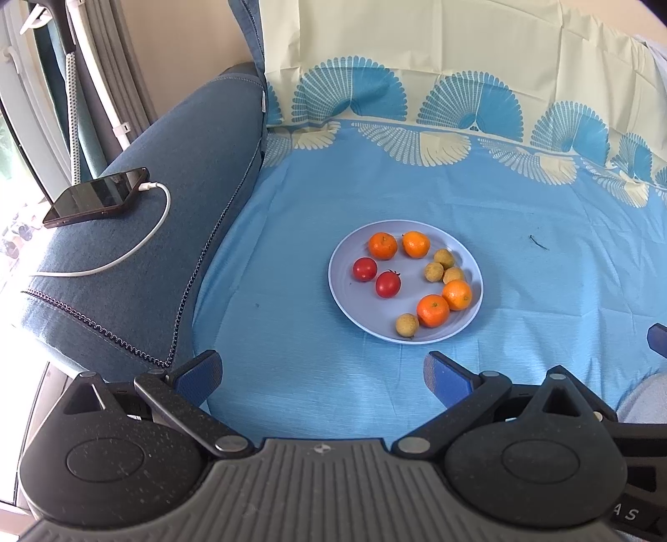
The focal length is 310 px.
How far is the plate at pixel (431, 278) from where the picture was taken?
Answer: 36.7 cm
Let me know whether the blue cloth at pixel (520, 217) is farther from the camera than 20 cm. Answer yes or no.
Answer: yes
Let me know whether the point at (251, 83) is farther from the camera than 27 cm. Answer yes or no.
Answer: yes
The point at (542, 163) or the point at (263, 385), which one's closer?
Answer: the point at (263, 385)
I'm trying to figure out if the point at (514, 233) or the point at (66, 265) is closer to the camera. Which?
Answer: the point at (66, 265)
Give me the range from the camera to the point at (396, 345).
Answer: 33.1 cm
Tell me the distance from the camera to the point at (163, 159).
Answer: 35.1 cm
